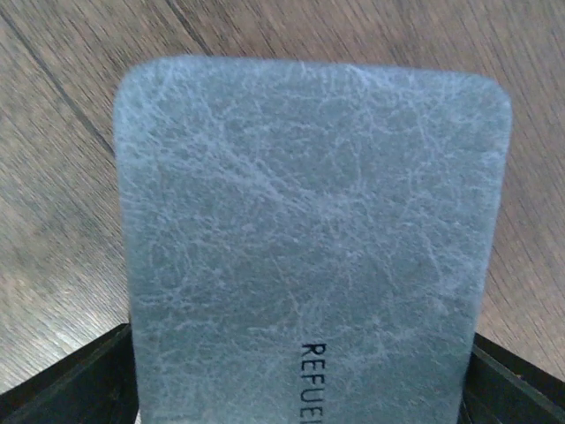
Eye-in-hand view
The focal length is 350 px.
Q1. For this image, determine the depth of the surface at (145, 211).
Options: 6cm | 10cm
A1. 6cm

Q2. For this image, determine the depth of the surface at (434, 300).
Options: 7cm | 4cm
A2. 7cm

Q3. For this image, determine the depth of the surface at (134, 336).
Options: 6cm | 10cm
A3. 6cm

